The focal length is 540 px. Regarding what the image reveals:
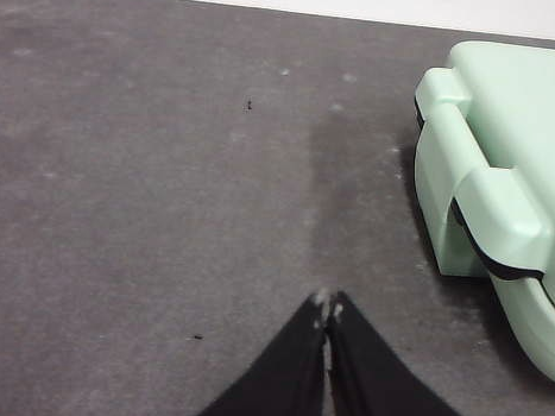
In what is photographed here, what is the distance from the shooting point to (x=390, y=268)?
0.991 ft

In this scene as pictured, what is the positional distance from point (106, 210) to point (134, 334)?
9.6 centimetres

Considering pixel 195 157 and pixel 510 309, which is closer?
pixel 510 309

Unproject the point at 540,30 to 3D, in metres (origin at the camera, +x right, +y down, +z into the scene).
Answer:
(0.347, -0.236, 0.680)

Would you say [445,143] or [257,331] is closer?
[257,331]

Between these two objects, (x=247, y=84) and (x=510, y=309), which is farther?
(x=247, y=84)

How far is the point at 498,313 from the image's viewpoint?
279 millimetres

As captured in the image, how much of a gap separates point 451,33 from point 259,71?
0.293 meters

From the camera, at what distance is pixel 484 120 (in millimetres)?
289

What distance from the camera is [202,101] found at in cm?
44.9

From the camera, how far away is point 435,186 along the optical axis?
11.41 inches

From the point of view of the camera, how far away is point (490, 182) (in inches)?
9.35

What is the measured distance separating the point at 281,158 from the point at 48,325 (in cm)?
18.8

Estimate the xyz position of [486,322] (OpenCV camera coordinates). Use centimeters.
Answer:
(10.7, 5.9, 27.3)

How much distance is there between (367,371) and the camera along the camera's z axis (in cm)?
8.5

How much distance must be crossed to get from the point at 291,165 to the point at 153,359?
0.581 ft

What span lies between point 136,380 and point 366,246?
0.473ft

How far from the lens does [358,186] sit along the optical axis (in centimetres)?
36.6

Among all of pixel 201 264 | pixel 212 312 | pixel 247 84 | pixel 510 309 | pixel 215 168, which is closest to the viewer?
pixel 510 309

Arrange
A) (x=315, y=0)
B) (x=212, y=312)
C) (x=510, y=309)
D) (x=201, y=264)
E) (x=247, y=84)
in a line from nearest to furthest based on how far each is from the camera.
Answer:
(x=510, y=309), (x=212, y=312), (x=201, y=264), (x=247, y=84), (x=315, y=0)

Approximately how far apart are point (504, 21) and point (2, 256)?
63.9 centimetres

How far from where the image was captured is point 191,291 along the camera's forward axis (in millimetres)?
279

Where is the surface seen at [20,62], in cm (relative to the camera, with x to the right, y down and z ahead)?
(-21.8, -12.5, 48.0)
